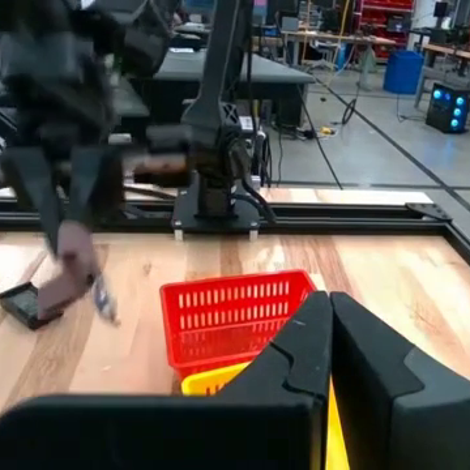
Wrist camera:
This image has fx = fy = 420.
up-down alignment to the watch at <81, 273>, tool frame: 6.3 centimeters down
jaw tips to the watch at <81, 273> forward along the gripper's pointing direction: 15.3 centimeters
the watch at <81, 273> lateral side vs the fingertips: Left
